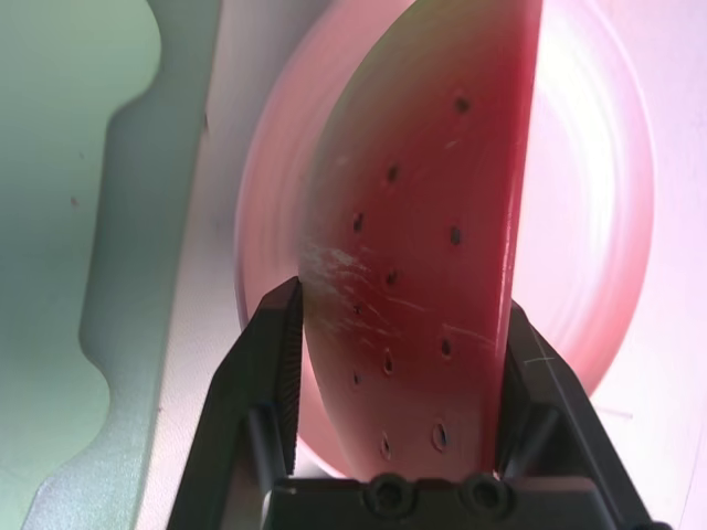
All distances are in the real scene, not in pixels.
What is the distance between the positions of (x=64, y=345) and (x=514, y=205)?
12.5 centimetres

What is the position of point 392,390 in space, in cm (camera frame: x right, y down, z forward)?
(1.0, 2.8, 9.5)

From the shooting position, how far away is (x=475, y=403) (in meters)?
0.081

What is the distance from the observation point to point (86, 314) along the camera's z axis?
0.410 ft

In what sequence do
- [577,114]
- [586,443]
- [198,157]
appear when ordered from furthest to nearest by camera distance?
[577,114], [198,157], [586,443]

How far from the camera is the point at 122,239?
0.416ft

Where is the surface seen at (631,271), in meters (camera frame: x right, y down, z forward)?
(0.147, 0.003, 0.222)

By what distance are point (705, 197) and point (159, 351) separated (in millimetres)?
304

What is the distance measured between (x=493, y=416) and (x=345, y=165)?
0.203ft

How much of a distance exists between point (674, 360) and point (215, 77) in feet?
1.005

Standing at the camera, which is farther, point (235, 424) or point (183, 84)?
point (183, 84)

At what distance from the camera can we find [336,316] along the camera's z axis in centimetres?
10.9

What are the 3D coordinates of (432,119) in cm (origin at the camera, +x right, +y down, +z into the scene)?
(1.6, -2.7, 8.0)

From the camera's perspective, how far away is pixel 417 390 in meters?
0.090

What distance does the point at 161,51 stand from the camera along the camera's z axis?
0.124m

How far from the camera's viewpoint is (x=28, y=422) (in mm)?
122

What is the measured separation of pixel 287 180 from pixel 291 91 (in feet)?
0.096

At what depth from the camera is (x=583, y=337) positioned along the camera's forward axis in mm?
218

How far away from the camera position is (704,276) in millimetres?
270

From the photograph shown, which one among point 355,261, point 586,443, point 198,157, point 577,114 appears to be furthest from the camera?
point 577,114

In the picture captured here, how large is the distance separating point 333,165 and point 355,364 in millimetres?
48

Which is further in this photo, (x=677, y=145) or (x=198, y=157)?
(x=677, y=145)

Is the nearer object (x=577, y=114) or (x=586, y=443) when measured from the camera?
(x=586, y=443)
